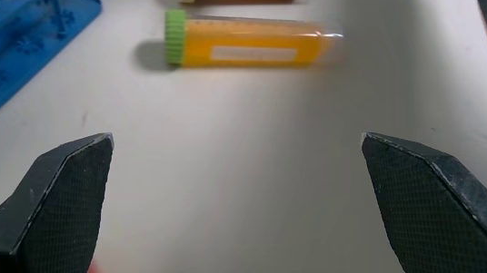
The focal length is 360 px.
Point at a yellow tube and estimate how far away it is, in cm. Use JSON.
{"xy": [199, 41], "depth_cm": 22.9}
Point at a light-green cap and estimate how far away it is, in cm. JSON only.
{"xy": [174, 29], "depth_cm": 22.2}
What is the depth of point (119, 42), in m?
0.254
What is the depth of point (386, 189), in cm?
8.9
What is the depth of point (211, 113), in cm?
21.3
